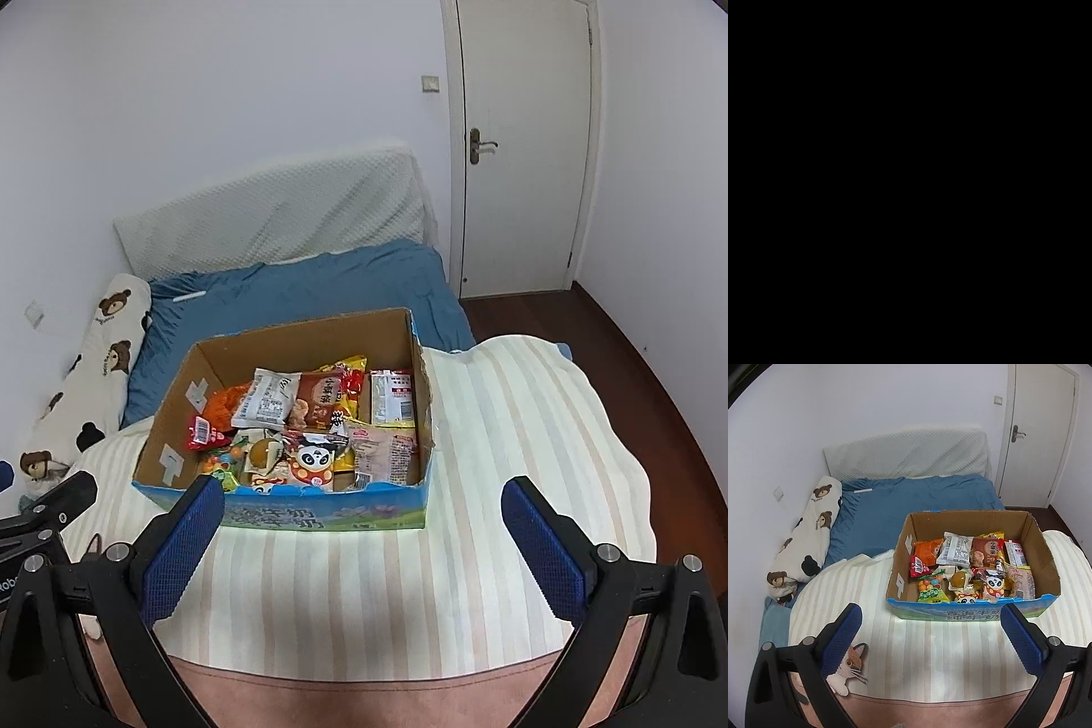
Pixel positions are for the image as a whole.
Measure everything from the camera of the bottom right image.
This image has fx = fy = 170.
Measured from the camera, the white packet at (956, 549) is 39.4 centimeters away.
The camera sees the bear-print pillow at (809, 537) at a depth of 86.1 centimeters.
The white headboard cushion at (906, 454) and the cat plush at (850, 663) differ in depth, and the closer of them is the cat plush.
